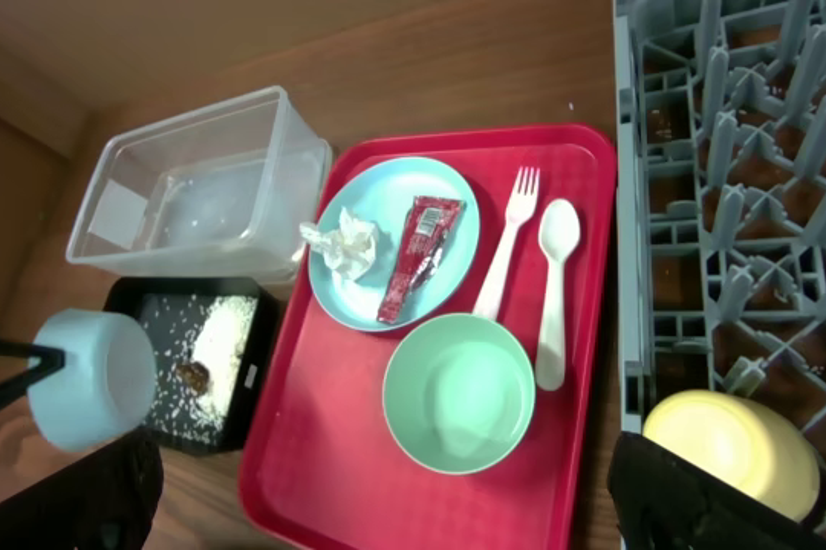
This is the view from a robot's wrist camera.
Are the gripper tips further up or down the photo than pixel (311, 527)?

up

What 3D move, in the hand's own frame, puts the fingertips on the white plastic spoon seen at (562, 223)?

right 14.8 centimeters, down 6.5 centimeters, forward 33.0 centimeters

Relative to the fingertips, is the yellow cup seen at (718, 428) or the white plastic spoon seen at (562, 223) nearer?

the yellow cup

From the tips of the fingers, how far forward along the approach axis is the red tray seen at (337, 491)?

24.5 centimeters

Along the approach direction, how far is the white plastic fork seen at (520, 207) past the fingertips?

36.1 centimeters

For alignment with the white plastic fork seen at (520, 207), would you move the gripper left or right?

right

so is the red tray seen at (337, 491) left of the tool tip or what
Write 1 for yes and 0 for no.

1

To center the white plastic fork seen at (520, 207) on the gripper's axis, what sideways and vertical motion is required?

right 12.0 centimeters, down 6.0 centimeters

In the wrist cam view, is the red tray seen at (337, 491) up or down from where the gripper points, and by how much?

down 28.5 centimeters

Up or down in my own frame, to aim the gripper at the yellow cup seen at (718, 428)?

down

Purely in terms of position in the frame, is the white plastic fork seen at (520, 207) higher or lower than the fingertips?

higher

